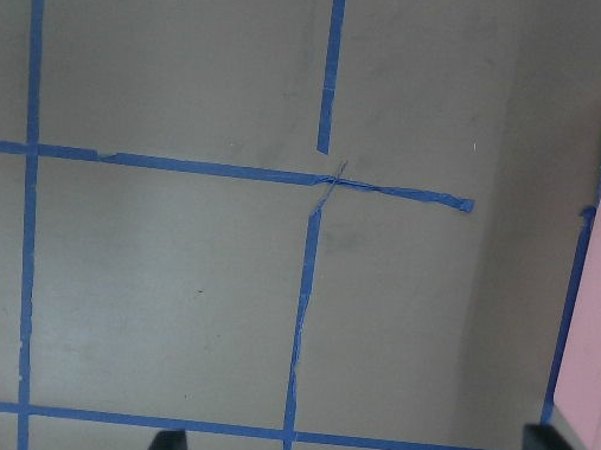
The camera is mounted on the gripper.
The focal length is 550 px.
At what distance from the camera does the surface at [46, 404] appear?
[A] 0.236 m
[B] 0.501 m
[B]
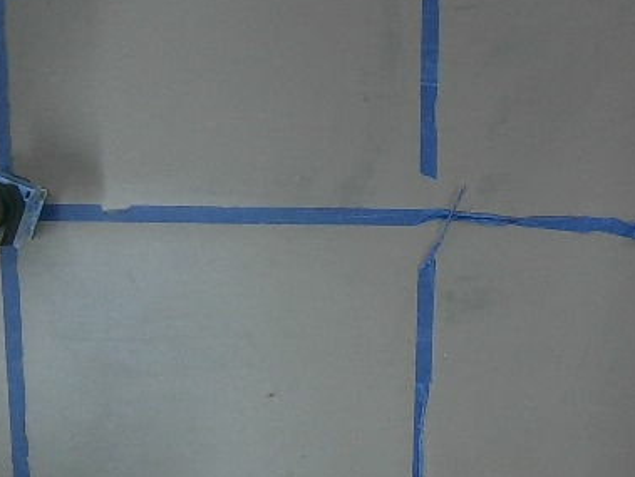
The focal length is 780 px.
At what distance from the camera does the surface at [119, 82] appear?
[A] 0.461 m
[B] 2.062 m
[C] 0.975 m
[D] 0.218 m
[A]
